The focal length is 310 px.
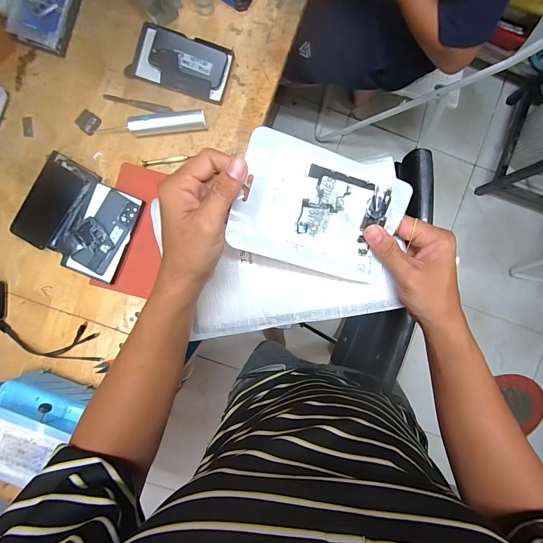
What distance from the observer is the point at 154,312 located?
0.278 metres

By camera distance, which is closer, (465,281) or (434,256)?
(434,256)

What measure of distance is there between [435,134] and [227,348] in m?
1.227

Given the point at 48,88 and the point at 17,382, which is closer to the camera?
the point at 17,382

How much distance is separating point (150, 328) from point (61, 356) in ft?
1.585

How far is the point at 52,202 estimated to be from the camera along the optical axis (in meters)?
0.620

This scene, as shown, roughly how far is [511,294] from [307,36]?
1.277 m

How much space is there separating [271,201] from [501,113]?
4.830 feet

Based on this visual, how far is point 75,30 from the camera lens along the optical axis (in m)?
0.619

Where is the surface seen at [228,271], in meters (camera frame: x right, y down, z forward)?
(-0.046, 0.001, 0.346)

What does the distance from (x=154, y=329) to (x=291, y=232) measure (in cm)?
15.1

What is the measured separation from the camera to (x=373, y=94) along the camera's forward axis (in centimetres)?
121.0

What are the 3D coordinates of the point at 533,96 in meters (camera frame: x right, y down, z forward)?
(0.970, -0.645, 1.088)

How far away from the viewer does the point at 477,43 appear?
0.566 metres

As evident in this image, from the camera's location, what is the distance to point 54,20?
592mm

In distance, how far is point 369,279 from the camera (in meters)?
0.309

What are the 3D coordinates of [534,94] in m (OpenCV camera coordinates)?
(0.971, -0.646, 1.083)

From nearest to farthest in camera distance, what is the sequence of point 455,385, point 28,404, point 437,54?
point 455,385 → point 28,404 → point 437,54

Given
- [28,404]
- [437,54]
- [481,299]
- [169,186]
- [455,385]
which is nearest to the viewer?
[169,186]

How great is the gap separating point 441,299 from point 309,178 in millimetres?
167

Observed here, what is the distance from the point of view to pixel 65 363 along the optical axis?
633 mm

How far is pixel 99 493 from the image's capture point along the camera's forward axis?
0.828 feet
